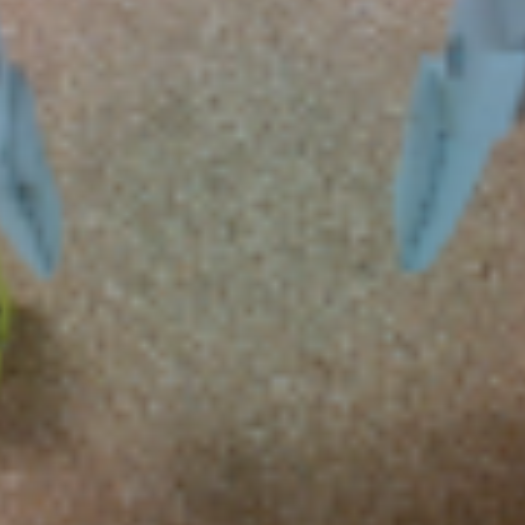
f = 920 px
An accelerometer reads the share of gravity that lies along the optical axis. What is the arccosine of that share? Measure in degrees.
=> 36 deg
